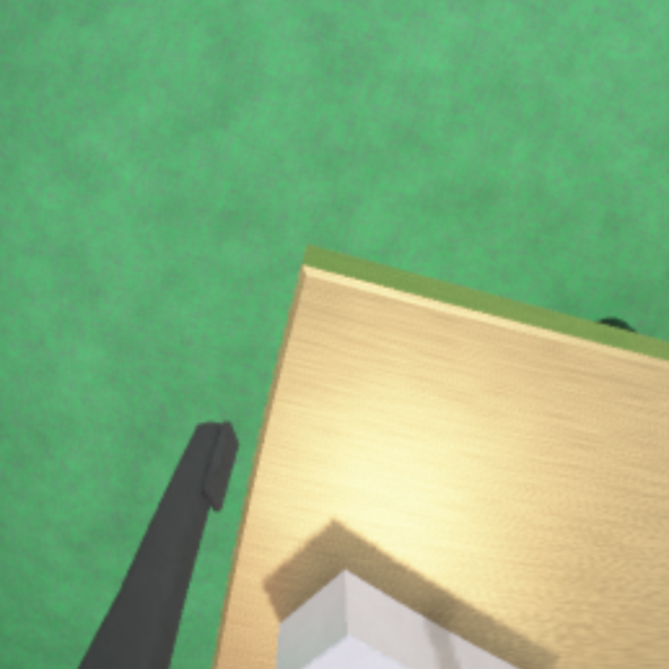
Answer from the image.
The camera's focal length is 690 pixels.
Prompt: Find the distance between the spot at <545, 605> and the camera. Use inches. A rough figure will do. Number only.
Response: 10

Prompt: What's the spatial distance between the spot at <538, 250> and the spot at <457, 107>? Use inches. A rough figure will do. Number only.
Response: 8

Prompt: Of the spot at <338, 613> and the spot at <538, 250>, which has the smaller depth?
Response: spot at <338, 613>

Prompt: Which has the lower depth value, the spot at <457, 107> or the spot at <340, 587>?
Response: spot at <340, 587>

